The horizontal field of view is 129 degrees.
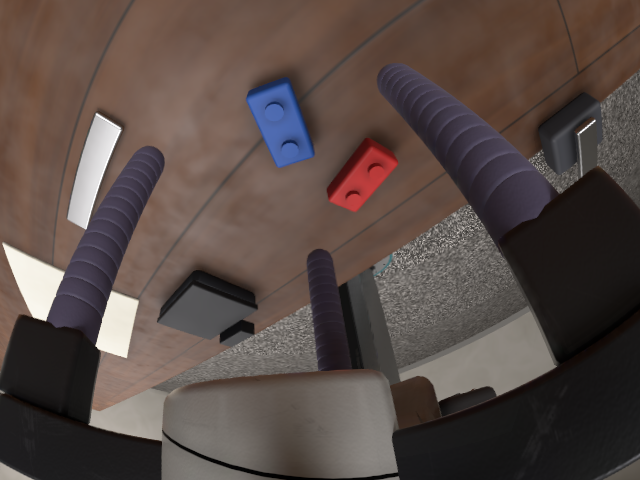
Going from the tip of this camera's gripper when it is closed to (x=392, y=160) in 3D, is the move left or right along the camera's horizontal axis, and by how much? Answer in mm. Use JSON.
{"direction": "right", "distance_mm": 73}

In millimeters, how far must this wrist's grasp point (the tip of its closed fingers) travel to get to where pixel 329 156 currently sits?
92

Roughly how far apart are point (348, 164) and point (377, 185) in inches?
1.14

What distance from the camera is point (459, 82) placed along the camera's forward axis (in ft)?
0.574

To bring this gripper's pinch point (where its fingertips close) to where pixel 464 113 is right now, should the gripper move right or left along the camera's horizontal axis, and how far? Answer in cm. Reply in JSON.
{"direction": "right", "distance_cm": 5.3}

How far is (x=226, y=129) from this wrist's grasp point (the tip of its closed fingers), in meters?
0.087

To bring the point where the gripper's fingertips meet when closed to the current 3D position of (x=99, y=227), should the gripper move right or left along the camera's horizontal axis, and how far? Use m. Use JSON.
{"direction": "left", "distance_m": 0.054}

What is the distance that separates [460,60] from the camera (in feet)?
0.530

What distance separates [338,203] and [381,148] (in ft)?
0.189

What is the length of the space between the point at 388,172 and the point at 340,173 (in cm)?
3.9

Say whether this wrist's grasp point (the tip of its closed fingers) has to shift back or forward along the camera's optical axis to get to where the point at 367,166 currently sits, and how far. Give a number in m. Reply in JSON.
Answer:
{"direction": "forward", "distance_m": 0.072}

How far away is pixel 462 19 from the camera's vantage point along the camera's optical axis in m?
0.137

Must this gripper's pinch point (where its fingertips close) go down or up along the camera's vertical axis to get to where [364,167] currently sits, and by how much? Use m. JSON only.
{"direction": "up", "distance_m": 0.020}

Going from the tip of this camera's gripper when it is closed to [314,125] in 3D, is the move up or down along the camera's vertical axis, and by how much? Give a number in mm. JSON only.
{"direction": "up", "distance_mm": 49}

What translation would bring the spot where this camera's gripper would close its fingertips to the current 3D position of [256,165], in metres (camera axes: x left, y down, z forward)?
(0.033, -0.025, 0.080)

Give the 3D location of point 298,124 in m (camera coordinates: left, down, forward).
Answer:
(0.014, -0.076, 0.176)

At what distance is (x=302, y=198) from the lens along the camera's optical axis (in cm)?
24.7

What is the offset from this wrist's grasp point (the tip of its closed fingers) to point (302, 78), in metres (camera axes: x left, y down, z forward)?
(-0.006, -0.074, 0.033)

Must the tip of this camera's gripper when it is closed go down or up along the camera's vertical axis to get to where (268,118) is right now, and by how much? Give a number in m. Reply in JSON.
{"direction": "up", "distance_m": 0.042}

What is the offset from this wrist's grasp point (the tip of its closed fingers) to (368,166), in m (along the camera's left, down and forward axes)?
(-0.054, -0.021, 0.072)
